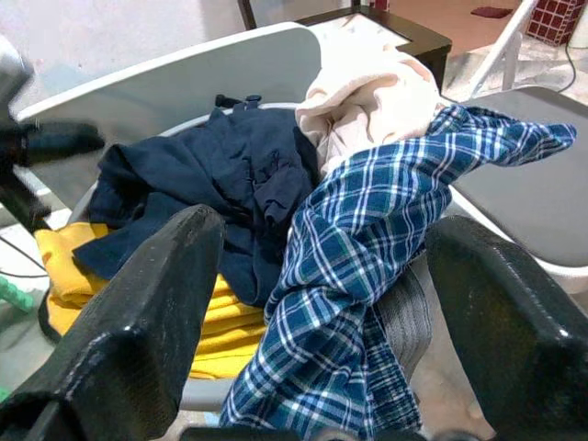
<question>Distance of the spot at pixel x=191, y=280 from the lens in mm? Leave out the unit.</question>
<answer>79</answer>
<question>Distance of the spot at pixel x=319, y=205 from the lens in mm? Leave out the unit.</question>
<answer>204</answer>
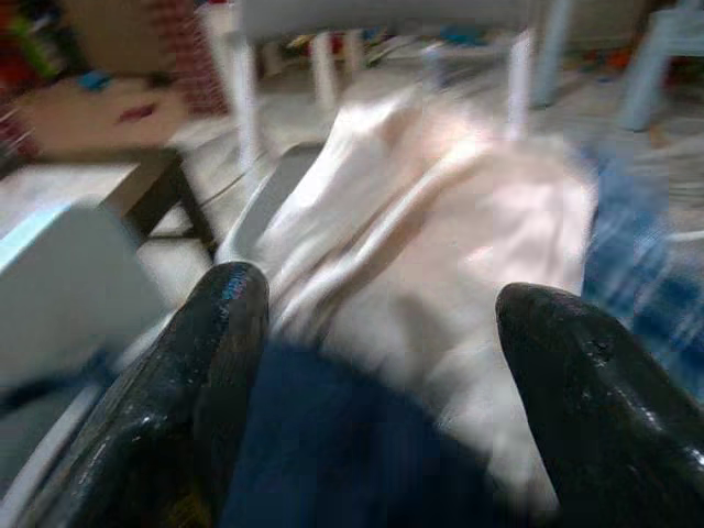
<question>Distance of the cream garment at x=440, y=209 from the lens in mm? Leave out the unit.</question>
<answer>189</answer>
<question>Distance of the spot at pixel x=190, y=345 from the lens in mm? Leave out the unit.</question>
<answer>65</answer>
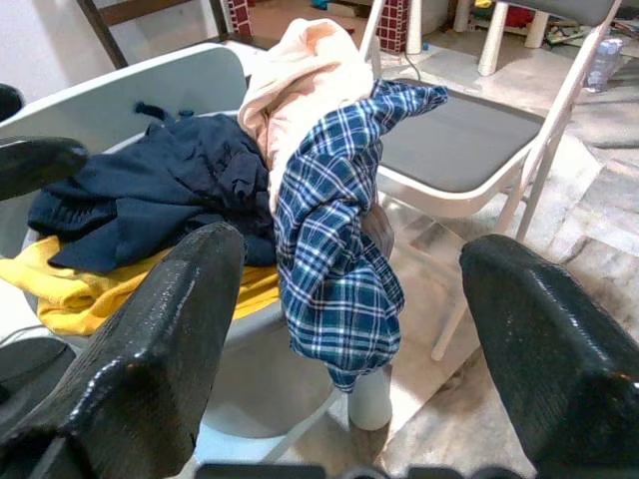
<question>Distance of the hanging blue plaid shirt at x=340, y=240 from the lens in mm? Leave out the unit.</question>
<answer>249</answer>
<question>Distance of the spot at pixel x=564, y=311 from the lens in mm? Leave out the unit.</question>
<answer>66</answer>
